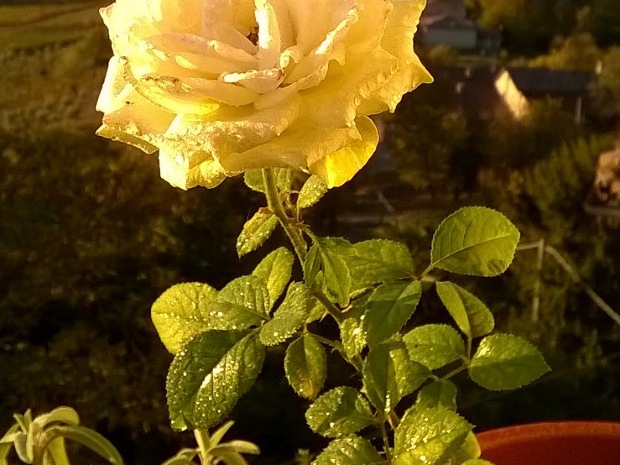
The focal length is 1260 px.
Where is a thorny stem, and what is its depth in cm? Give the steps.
Pixel: (292, 233)
Edges: (263, 169), (335, 320)
Apparent size = sqrt((335 - 263)**2 + (320 - 169)**2) = 167 px
Physical size ~ 5.9 cm
Distance from the camera = focal length * physical size / apparent size = 1260 * 5.9 / 167 = 44.5 cm
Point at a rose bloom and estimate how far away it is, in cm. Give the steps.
Pixel: (257, 56)
Edges: (106, 78), (413, 32)
Apparent size = sqrt((413 - 106)**2 + (78 - 32)**2) = 310 px
Physical size ~ 9.7 cm
Distance from the camera = focal length * physical size / apparent size = 1260 * 9.7 / 310 = 39.4 cm
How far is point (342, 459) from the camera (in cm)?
45.9
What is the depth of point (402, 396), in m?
0.465
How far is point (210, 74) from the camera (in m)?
0.387
